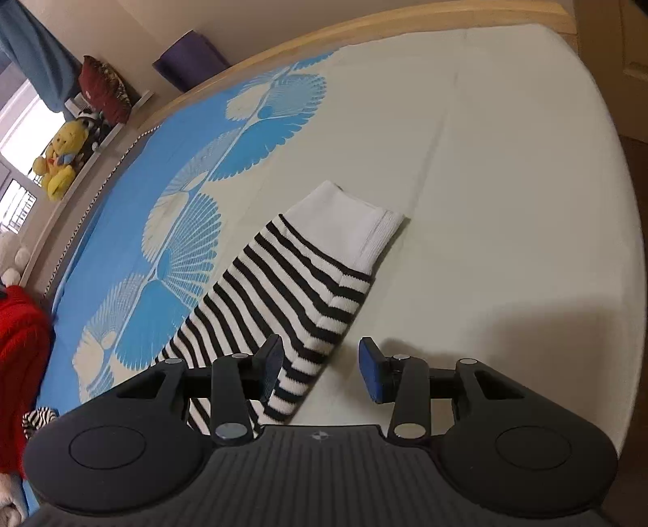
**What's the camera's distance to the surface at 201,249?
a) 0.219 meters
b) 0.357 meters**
b

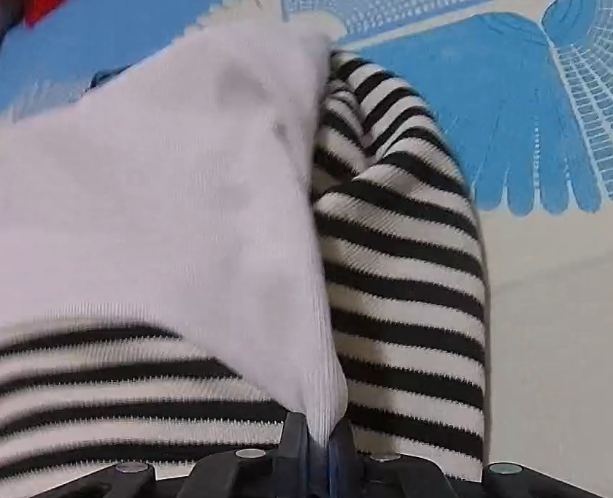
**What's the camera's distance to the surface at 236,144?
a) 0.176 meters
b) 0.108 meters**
a

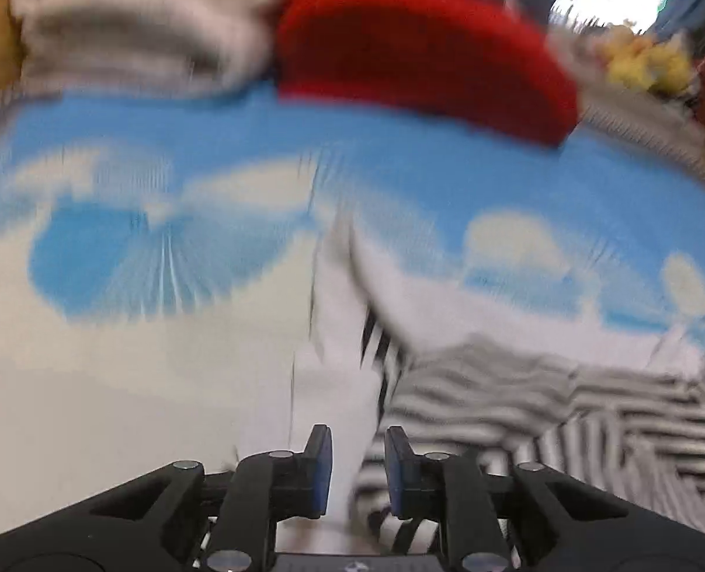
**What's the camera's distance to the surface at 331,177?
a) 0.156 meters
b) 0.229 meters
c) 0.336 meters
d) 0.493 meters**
d

